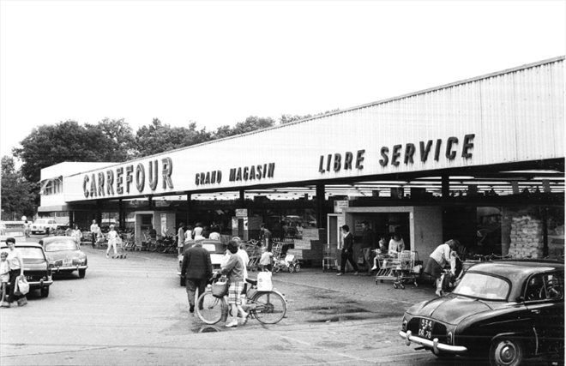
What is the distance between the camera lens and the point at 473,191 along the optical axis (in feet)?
104

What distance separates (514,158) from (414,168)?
12.6ft

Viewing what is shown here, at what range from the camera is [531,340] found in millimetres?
8844

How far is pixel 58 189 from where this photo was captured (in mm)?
70125

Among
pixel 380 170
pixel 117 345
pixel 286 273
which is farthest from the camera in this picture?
pixel 286 273

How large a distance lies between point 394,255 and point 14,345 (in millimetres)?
12812

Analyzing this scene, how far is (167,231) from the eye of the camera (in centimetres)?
3747

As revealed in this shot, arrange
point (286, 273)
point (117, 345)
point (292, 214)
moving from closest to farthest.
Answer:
point (117, 345), point (286, 273), point (292, 214)

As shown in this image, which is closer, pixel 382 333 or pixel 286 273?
pixel 382 333

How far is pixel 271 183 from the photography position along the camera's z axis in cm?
2659

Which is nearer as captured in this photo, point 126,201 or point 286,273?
point 286,273

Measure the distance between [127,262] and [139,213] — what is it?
32.9ft

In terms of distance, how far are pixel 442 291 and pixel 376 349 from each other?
5.93m

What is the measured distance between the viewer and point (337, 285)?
762 inches

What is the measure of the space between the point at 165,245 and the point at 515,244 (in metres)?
23.3

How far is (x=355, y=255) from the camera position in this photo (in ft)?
78.0

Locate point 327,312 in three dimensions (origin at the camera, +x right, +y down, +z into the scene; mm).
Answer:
(1016, 2979, 14219)

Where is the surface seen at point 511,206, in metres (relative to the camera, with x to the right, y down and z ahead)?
(6.66, 0.67, 18.02)

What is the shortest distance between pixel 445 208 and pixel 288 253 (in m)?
7.57

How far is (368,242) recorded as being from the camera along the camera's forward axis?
74.8 ft

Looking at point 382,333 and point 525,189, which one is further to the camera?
point 525,189

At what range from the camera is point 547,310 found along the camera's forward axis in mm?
9062

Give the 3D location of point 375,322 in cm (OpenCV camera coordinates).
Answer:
(192, 292, 1291)
